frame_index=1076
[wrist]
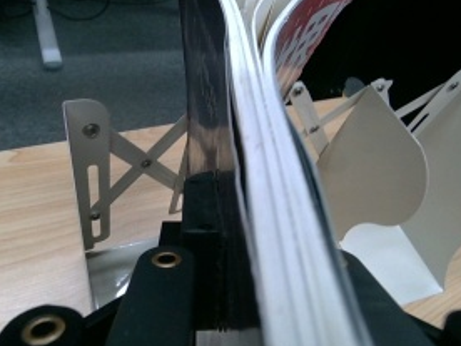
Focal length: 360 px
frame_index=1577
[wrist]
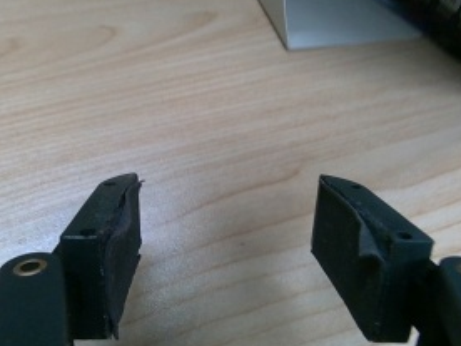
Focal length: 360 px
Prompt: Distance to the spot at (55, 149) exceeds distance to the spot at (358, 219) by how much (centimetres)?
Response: 4.4 cm

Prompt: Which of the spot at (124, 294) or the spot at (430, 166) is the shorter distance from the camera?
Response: the spot at (124, 294)

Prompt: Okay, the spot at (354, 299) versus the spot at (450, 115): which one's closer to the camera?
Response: the spot at (354, 299)

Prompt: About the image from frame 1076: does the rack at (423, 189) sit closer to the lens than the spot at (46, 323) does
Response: no

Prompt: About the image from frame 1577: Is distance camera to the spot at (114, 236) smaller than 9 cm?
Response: yes

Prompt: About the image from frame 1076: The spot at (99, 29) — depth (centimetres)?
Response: 160.2 cm

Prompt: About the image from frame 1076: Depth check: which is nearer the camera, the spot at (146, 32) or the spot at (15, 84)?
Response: the spot at (15, 84)

